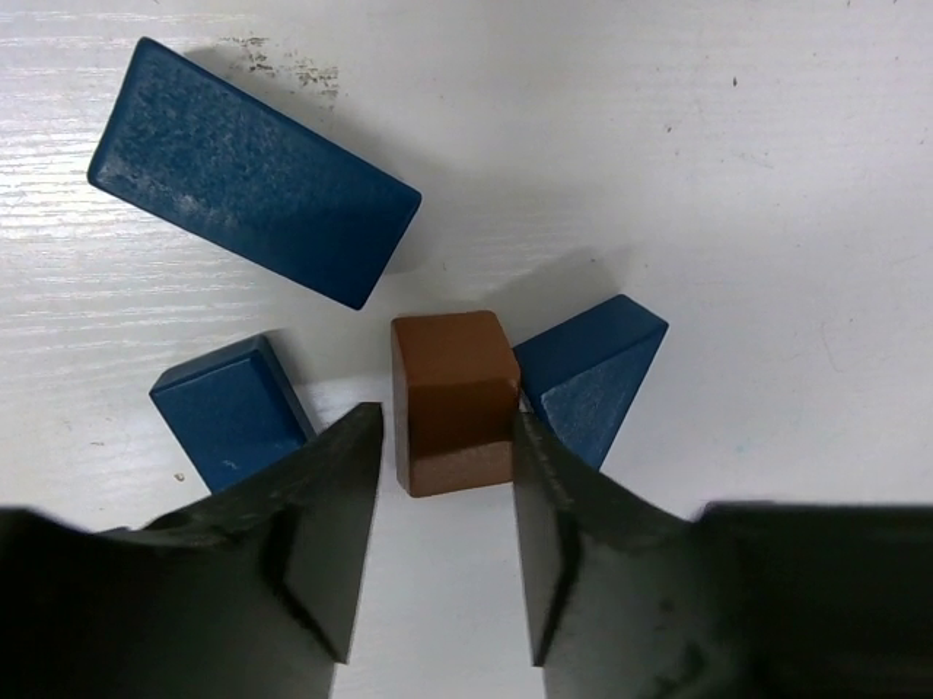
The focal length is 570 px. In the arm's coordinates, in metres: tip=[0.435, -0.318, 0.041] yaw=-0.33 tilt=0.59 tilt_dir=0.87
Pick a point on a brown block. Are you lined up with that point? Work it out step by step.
Brown block: at (455, 367)
Spot straight below the gripper: (443, 418)
Gap right in the picture ~ 0.000 m
Gap up in the picture ~ 0.018 m
Picture right, in the arm's axes = (cos(yaw), sin(yaw)) = (cos(-0.33), sin(-0.33)) = (0.946, -0.324)
Picture up, in the arm's axes = (-sin(yaw), cos(yaw)) = (0.324, 0.946)
Move = gap right * picture right + gap up * picture up = 0.000 * (0.946, -0.324) + 0.018 * (0.324, 0.946) = (0.006, 0.017) m
Goal = tip + move = (0.435, -0.318) + (0.006, 0.017) = (0.441, -0.301) m
Length of the move = sqrt(0.006**2 + 0.017**2) = 0.018 m
Lined up (within 0.02 m)? 0.018 < 0.02, so yes
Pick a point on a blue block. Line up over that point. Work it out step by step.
Blue block: at (193, 152)
Spot straight below the gripper: (443, 418)
Gap right in the picture ~ -0.050 m
Gap up in the picture ~ 0.065 m
Picture right, in the arm's axes = (cos(yaw), sin(yaw)) = (cos(-0.33), sin(-0.33)) = (0.946, -0.324)
Picture up, in the arm's axes = (-sin(yaw), cos(yaw)) = (0.324, 0.946)
Move = gap right * picture right + gap up * picture up = -0.050 * (0.946, -0.324) + 0.065 * (0.324, 0.946) = (-0.026, 0.078) m
Goal = tip + move = (0.435, -0.318) + (-0.026, 0.078) = (0.409, -0.240) m
Length of the move = sqrt((-0.026)**2 + 0.078**2) = 0.082 m
Lined up before the move (within 0.02 m)? 0.082 >= 0.02, so no
